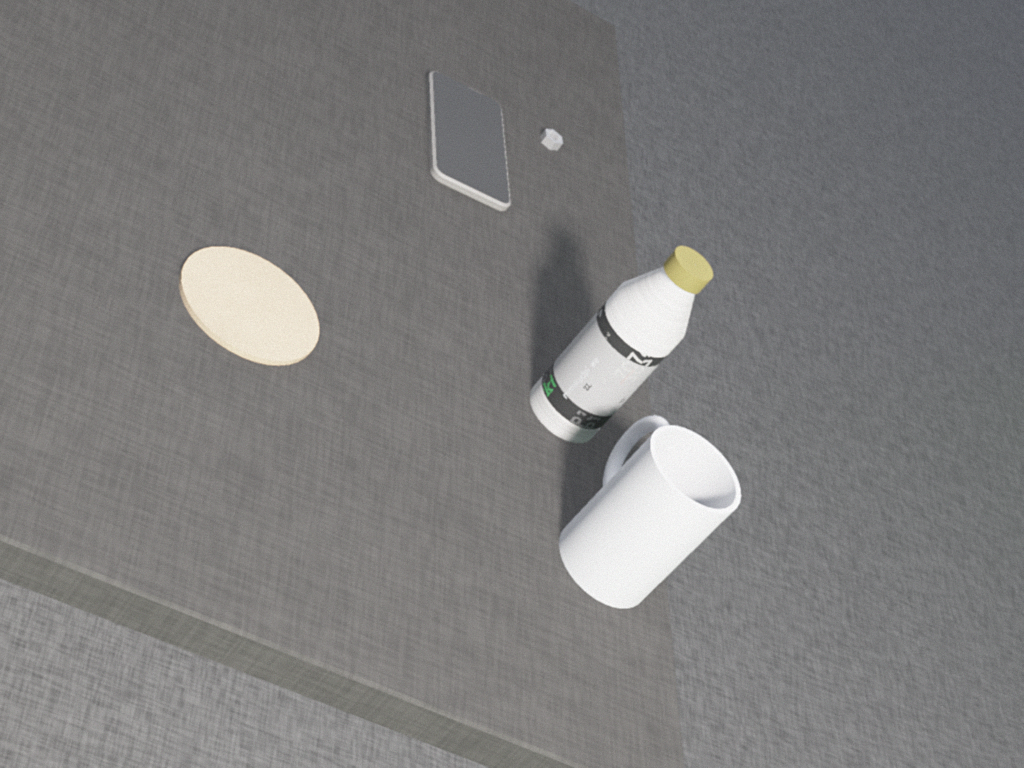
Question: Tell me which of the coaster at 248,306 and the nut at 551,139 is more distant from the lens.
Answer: The nut.

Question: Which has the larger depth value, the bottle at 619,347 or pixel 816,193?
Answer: Pixel 816,193.

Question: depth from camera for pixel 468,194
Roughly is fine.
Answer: 4 feet.

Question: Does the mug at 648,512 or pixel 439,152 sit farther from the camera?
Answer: Pixel 439,152.

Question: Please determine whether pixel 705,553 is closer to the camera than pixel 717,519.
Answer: No.

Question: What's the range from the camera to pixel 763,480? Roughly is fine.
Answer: 9 feet.

